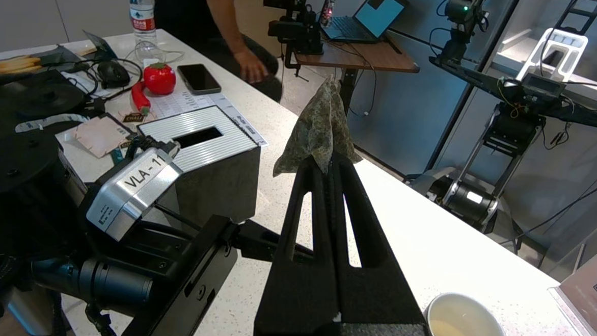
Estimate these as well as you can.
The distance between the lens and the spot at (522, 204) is 1658 mm.
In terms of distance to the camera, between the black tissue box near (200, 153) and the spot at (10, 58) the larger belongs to the spot at (10, 58).
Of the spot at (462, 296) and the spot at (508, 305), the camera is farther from the spot at (508, 305).
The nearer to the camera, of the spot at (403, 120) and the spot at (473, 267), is the spot at (473, 267).
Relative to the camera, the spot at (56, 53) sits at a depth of 971 mm.
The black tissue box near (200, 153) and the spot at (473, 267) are 473 mm apart.
